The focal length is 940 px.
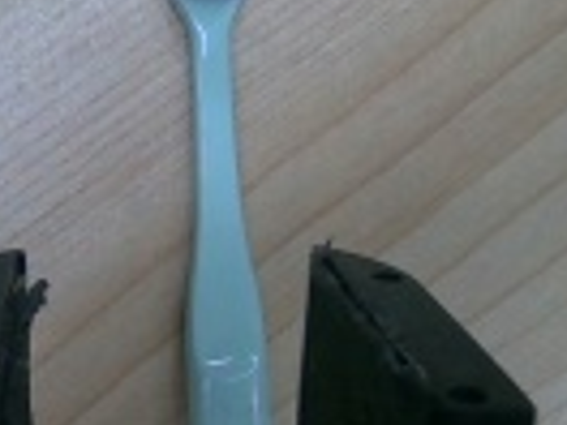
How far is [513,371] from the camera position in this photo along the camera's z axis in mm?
166

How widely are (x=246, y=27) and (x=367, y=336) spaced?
8.0 centimetres

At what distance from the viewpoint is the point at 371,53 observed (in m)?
0.161

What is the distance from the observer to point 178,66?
15.3 centimetres

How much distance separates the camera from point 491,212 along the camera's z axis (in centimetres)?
16.5

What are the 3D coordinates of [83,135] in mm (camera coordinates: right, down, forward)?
(-32, -13, 149)

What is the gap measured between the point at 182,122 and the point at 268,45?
0.061ft

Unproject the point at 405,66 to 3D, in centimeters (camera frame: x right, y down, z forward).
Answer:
(1.9, -2.4, 16.2)

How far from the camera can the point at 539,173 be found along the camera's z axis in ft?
0.548

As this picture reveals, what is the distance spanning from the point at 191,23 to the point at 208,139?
0.018 meters

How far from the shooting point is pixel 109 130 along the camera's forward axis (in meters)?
0.150

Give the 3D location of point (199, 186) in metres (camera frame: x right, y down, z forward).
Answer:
(-0.014, -0.004, 0.151)

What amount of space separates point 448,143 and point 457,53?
0.048 feet

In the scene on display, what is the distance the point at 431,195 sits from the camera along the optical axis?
0.163 metres

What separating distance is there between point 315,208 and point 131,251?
0.031m

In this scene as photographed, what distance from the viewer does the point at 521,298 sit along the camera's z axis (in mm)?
166

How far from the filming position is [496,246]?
16.5 cm
